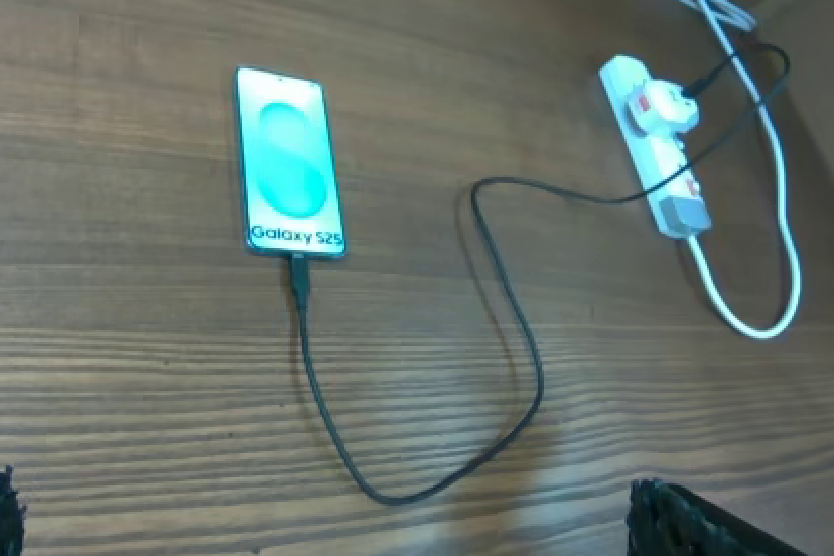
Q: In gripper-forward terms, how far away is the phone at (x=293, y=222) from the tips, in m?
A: 0.33 m
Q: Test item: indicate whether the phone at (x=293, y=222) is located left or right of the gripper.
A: left
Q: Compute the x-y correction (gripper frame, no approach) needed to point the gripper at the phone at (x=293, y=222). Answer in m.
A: left by 0.03 m, down by 0.08 m
